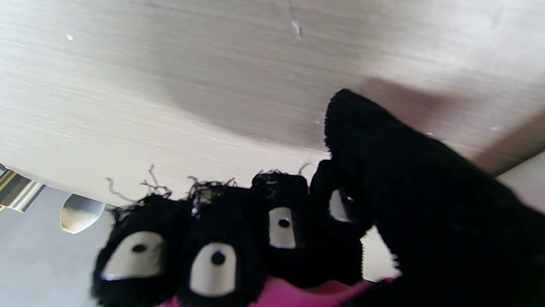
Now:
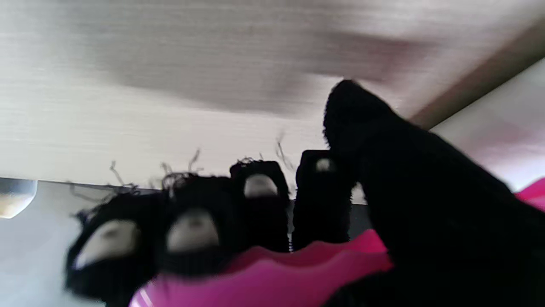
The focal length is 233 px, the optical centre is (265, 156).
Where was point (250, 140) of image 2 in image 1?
hidden
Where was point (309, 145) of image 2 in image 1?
hidden
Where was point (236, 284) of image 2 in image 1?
out of view
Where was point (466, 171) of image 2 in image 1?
on the gripper
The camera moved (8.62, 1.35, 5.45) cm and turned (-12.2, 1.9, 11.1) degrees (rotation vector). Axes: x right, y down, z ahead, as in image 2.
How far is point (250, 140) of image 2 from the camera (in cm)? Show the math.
Match in image 1: hidden, so can't triangulate
Depth ≈ 17.2 cm
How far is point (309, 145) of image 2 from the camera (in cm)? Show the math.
Match in image 1: hidden, so can't triangulate
Depth ≈ 17.4 cm
